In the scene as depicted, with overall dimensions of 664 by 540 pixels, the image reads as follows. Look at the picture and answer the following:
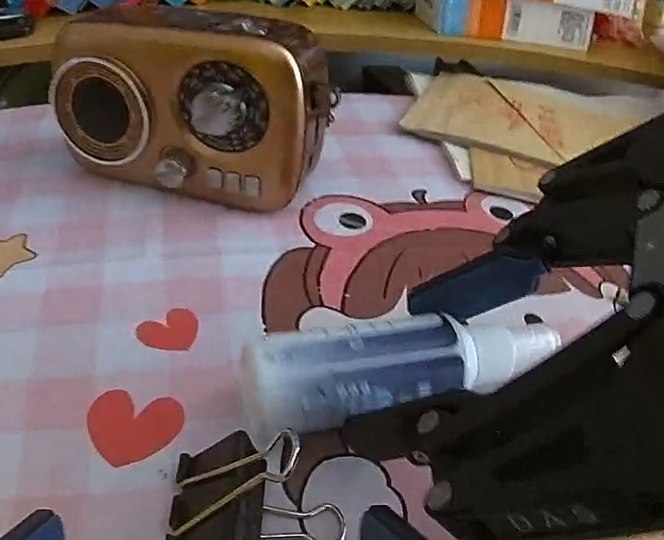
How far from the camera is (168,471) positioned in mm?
190

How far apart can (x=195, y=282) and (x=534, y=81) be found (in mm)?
366

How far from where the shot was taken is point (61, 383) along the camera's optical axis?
0.699 feet

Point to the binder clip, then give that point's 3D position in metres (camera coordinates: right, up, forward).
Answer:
[217,515], at (-0.031, -0.069, 0.169)

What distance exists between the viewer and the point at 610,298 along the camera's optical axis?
0.290 metres

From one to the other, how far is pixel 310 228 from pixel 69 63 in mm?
143

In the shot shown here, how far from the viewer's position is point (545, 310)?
277 mm

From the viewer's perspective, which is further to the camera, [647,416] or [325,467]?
[325,467]

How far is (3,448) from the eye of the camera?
0.187 m

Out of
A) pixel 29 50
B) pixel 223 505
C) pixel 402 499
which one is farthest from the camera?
pixel 29 50

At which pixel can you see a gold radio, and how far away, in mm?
(189, 118), 284 mm

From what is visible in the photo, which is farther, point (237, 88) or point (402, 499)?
point (237, 88)

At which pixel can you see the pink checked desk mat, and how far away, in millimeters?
(41, 323), 236 millimeters

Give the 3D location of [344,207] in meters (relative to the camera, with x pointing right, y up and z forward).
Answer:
(0.007, 0.032, 0.323)

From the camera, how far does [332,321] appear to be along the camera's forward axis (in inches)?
10.05

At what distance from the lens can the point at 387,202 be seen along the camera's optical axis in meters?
0.332

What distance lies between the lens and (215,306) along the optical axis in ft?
0.834

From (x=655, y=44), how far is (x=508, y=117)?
0.271 metres

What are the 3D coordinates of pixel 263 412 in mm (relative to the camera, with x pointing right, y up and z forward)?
(-20, -43, 187)

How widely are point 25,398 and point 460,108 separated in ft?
1.099
